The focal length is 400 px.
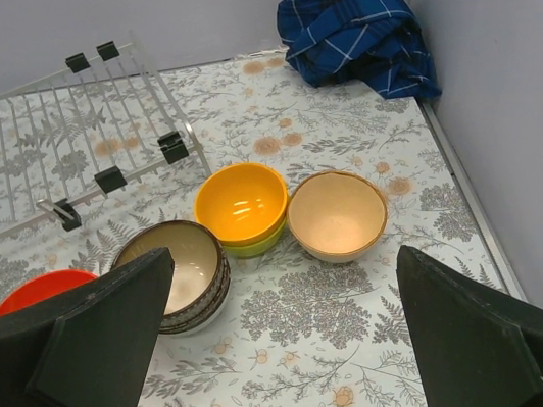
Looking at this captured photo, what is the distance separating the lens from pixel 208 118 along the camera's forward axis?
66.1cm

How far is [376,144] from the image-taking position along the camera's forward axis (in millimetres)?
581

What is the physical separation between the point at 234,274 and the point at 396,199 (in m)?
0.231

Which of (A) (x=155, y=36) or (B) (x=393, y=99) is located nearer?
(B) (x=393, y=99)

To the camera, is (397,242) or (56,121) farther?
(56,121)

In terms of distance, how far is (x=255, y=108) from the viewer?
2.173 ft

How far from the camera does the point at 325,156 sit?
580 millimetres

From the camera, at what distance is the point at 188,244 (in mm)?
434

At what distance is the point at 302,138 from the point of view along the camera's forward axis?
1.996 ft

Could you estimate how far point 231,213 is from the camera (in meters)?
0.498

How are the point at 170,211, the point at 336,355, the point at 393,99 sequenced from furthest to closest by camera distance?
the point at 393,99 > the point at 170,211 > the point at 336,355

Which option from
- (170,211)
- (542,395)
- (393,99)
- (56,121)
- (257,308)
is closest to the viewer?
(542,395)

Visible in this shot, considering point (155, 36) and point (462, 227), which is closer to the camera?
point (462, 227)

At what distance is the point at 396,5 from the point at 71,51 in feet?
1.896

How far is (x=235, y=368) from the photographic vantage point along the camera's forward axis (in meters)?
0.422

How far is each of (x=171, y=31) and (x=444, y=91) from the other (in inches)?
19.23

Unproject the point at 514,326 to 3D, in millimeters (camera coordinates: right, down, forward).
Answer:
(46, 23, 73)

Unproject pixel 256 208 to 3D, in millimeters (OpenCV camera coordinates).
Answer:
(-18, 6, 494)

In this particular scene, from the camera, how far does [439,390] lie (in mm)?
105

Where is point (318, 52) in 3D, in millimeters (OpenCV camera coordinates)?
(72, -229, 604)

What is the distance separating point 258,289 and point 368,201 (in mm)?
165

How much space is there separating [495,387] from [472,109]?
1.757 feet

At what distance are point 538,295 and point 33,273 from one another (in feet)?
1.998
